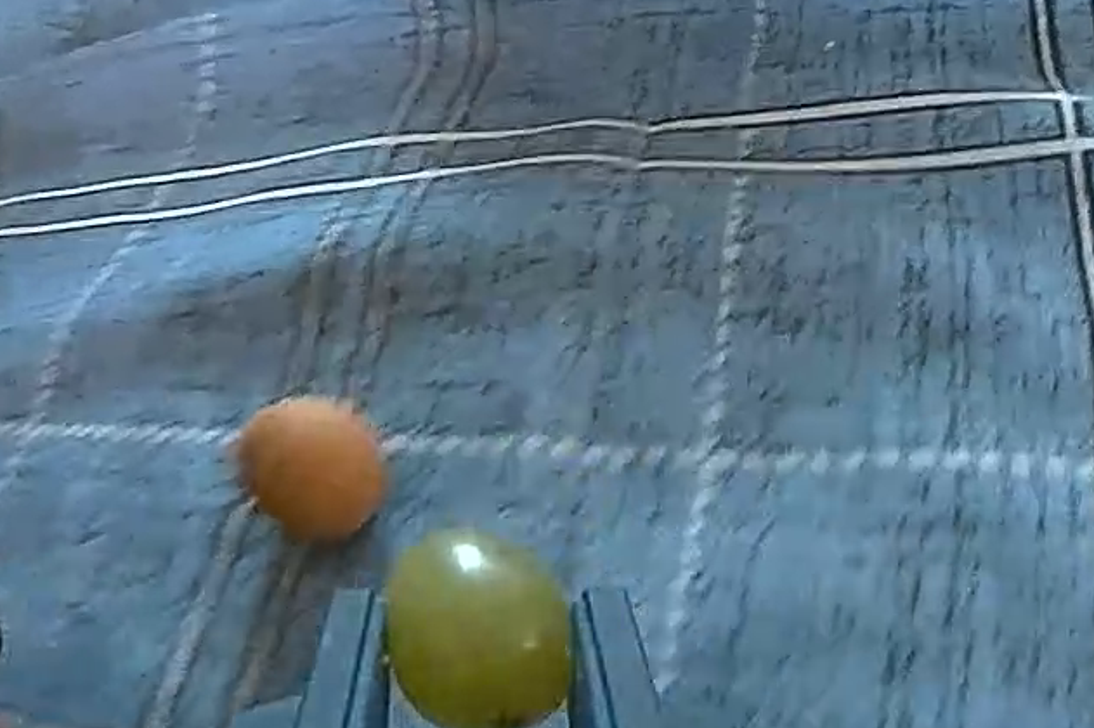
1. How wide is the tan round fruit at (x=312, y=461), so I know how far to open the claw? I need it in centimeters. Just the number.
2.5
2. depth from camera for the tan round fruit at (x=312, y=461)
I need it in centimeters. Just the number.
17.4
